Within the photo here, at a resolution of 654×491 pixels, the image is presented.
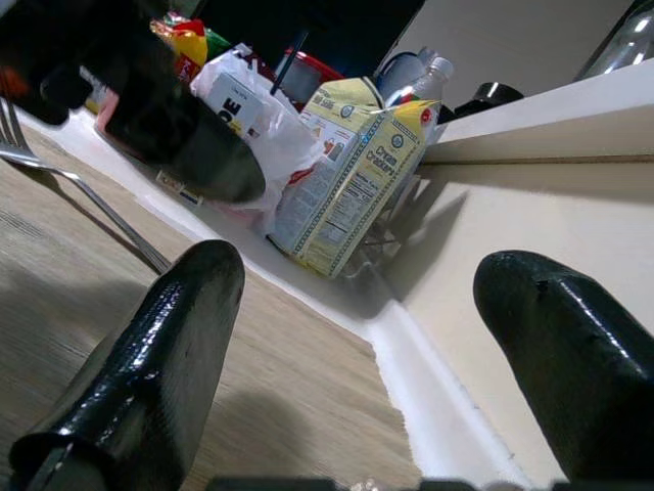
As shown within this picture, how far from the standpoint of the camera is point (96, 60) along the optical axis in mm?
132

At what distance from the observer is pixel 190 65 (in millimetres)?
512

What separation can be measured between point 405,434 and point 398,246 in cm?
31.6

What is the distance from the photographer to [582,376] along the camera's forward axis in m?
0.07

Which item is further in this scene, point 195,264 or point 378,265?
point 378,265

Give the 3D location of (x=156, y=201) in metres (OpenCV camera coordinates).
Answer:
(-0.140, -0.030, 0.333)

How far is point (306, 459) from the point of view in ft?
0.50

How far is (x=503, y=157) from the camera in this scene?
0.39 metres

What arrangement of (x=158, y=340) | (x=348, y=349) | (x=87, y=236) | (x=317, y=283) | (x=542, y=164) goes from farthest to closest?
1. (x=317, y=283)
2. (x=542, y=164)
3. (x=348, y=349)
4. (x=87, y=236)
5. (x=158, y=340)

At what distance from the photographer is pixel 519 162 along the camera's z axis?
364 mm

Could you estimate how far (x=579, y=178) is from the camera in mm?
274

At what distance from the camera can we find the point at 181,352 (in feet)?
0.21

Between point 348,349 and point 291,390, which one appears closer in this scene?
point 291,390

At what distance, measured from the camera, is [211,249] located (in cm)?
9.0

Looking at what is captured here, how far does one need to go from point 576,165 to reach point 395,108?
0.601ft

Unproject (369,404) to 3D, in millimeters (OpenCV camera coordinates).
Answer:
(23, 94, 231)

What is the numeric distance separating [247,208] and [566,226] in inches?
11.07

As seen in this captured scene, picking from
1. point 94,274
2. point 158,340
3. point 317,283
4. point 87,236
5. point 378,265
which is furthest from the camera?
point 378,265

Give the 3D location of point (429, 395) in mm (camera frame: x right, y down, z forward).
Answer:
(62, 98, 255)

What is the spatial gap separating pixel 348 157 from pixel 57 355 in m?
0.33

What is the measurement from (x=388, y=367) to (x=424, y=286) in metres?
0.11

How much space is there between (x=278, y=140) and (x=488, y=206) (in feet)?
0.66

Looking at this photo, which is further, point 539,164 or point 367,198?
point 367,198
